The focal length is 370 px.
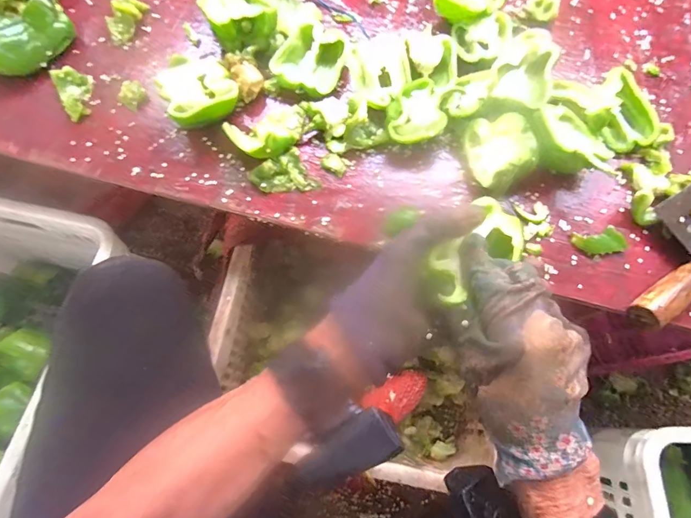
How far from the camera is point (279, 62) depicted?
0.480m

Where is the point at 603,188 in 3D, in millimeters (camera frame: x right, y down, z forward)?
(294, -80, 424)

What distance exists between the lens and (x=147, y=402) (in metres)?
0.367

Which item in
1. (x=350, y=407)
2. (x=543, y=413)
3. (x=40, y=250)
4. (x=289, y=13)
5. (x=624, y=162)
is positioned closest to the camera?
(x=543, y=413)

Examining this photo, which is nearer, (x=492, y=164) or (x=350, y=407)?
(x=350, y=407)

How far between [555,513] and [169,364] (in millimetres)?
351

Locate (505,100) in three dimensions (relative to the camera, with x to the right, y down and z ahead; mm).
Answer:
(189, -186, 444)

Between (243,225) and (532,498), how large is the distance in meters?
0.419

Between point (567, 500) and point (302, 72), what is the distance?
496 mm

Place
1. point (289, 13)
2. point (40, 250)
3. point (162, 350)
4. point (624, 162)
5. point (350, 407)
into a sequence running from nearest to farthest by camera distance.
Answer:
1. point (350, 407)
2. point (162, 350)
3. point (624, 162)
4. point (289, 13)
5. point (40, 250)

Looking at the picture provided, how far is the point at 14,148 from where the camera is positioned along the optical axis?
1.496 ft

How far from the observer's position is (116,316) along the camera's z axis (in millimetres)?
338

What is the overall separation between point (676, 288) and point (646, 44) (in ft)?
1.183

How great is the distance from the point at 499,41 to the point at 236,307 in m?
0.471

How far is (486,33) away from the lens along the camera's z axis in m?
0.481

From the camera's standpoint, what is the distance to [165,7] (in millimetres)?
549

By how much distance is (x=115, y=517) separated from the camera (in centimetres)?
20.3

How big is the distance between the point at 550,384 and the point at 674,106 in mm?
465

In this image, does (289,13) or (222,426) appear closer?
(222,426)

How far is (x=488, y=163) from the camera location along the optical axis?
40.7 cm

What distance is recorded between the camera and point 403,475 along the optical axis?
380mm

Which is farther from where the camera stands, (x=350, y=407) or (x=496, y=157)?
(x=496, y=157)

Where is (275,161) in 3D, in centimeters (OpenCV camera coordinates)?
(-8.0, -11.1, 43.6)
